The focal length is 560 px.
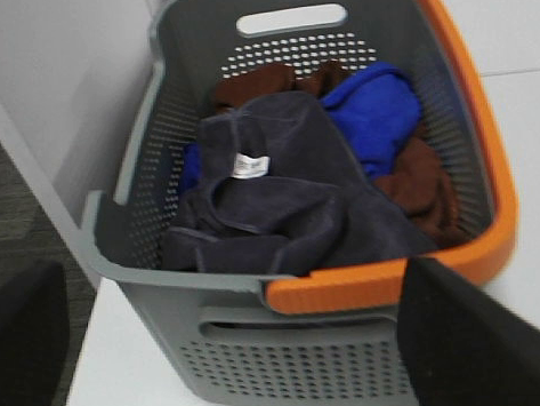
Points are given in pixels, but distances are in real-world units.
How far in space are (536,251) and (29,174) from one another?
495mm

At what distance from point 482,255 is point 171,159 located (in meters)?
0.320

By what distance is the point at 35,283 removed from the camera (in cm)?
10.3

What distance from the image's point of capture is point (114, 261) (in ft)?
1.240

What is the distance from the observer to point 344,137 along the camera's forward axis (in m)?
0.540

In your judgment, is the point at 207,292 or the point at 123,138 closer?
the point at 207,292

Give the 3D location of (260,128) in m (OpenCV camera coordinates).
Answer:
(-0.009, -0.072, 0.545)

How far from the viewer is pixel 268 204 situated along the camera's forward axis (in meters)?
0.449

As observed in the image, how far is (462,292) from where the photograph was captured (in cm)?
10.5

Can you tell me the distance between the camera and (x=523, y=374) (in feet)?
0.268

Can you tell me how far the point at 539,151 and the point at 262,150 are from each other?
297mm

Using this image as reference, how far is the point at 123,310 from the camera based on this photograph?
0.540 meters

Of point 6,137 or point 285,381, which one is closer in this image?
point 285,381

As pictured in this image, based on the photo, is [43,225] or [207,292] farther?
[43,225]

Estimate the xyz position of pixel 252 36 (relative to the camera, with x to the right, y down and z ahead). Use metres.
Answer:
(-0.018, -0.184, 0.609)

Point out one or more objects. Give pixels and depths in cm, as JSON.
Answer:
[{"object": "blue cloth", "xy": [376, 113], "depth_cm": 54.4}, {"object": "dark navy-charcoal towel", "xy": [274, 194], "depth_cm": 45.3}]

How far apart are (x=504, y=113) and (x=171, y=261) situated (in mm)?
419

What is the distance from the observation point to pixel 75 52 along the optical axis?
2.082ft
